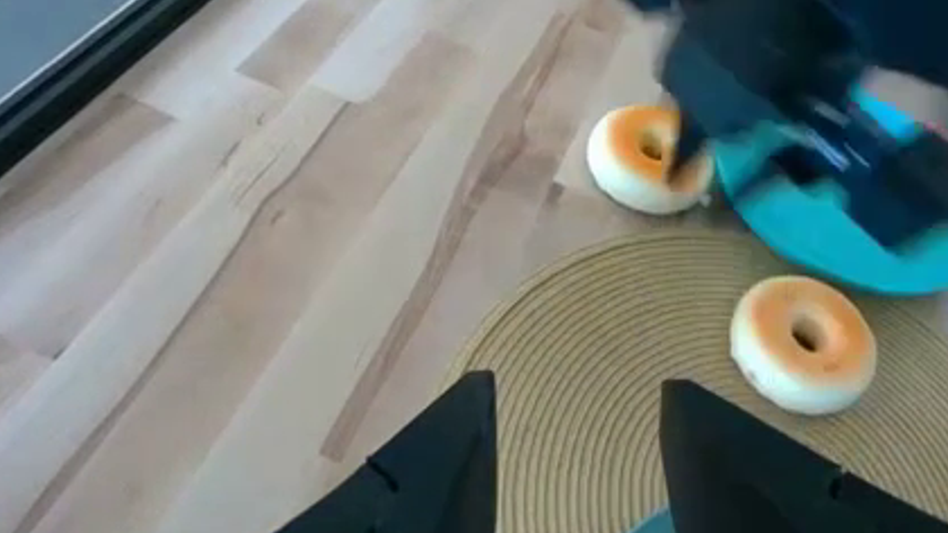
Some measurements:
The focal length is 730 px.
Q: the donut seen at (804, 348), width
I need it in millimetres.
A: 80 millimetres.
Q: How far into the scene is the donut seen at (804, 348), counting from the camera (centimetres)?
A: 42.1 centimetres.
